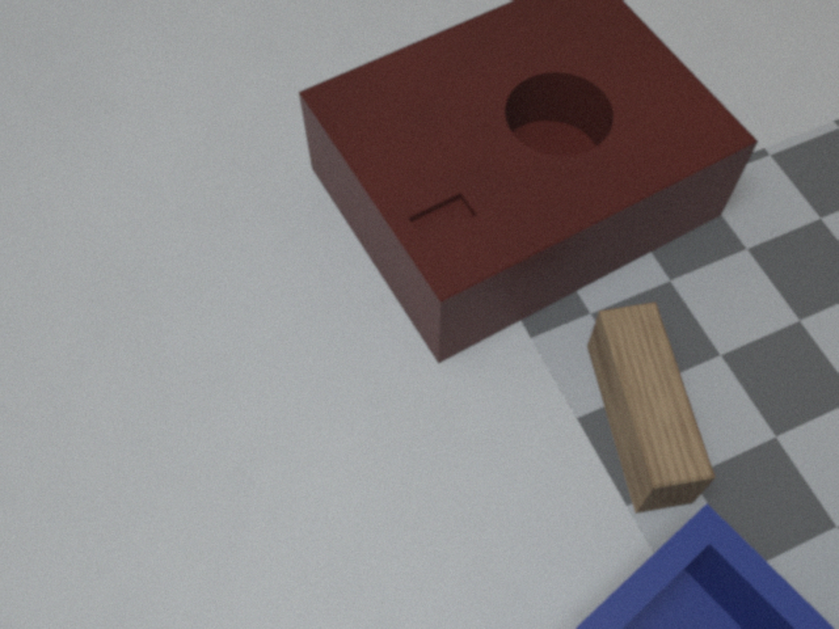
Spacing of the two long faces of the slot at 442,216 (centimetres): 0.9
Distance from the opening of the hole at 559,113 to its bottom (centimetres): 2.4
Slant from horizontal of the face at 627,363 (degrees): 1
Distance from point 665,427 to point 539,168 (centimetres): 8.5
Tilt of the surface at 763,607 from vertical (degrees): 1
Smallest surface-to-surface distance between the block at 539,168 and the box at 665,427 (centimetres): 1.9
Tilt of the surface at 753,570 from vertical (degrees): 90
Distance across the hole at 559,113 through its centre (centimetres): 3.4
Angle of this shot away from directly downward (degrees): 29
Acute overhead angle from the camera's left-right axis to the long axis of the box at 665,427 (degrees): 80
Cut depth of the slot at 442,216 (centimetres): 0.3
